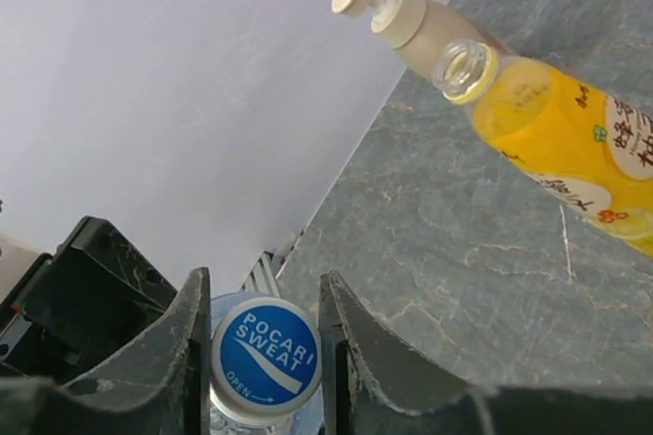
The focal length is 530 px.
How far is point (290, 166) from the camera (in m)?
0.833
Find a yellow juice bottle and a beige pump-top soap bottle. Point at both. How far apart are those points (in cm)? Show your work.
Yellow juice bottle: pixel (640, 183), depth ≈ 28.0 cm
Beige pump-top soap bottle: pixel (417, 26), depth ≈ 44.5 cm
Offset across the image ≈ 16.2 cm
Depth offset = 44.5 - 28.0 = 16.5 cm
Total distance = √(offset across the image² + depth offset²) = √(16.2² + 16.5²) = 23.1 cm
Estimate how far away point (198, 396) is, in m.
0.084
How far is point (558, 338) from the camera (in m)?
0.391
